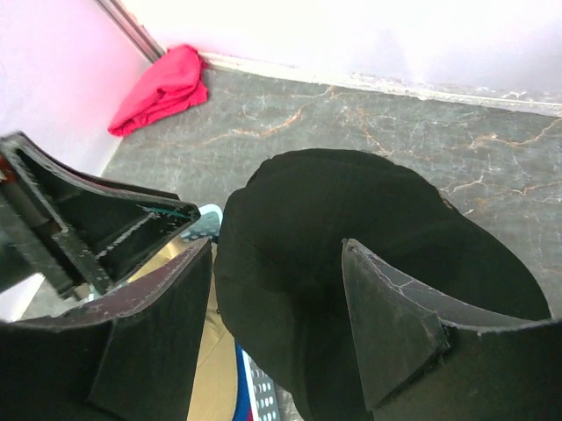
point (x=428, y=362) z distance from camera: 64 millimeters
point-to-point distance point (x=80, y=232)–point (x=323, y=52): 432 millimeters
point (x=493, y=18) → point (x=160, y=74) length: 535 millimeters
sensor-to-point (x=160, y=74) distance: 639 millimeters
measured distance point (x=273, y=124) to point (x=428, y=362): 527 millimeters
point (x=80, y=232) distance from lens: 204 millimeters
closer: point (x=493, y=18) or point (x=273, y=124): point (x=493, y=18)
